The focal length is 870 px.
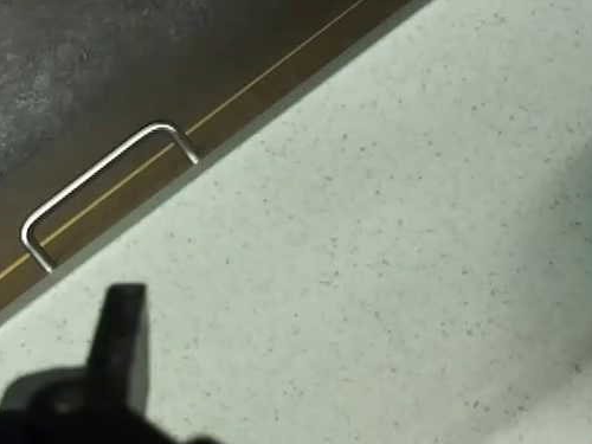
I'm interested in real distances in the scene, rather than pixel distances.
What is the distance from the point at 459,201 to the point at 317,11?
291 millimetres

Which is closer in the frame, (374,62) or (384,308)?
(374,62)

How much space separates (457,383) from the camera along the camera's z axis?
0.421 metres

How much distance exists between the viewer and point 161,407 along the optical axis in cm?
39.4

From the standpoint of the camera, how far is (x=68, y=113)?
124.6cm

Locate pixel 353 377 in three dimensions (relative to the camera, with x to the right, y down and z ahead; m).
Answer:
(0.026, 0.072, 0.410)

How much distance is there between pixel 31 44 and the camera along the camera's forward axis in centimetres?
120.7

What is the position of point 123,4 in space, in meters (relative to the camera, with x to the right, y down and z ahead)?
(-0.247, -0.312, 1.216)

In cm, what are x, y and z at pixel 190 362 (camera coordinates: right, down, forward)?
(-4.8, 6.4, 39.1)

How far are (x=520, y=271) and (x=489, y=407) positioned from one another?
69mm

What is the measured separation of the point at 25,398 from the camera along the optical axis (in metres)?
0.115

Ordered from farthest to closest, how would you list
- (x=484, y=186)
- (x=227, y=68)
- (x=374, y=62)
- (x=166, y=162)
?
(x=227, y=68) → (x=166, y=162) → (x=484, y=186) → (x=374, y=62)

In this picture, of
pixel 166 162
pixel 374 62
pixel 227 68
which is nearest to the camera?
pixel 374 62

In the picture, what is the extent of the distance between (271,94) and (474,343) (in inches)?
6.74

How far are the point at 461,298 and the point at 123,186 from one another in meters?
0.191

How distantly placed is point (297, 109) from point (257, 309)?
3.61 inches

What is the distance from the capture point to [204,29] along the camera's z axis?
1.247 m

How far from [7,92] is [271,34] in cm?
67.0

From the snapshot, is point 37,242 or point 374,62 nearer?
point 374,62

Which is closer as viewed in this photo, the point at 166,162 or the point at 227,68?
the point at 166,162

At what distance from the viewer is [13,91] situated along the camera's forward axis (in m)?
1.222

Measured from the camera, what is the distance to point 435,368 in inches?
16.41

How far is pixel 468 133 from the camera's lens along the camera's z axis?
38.6 centimetres
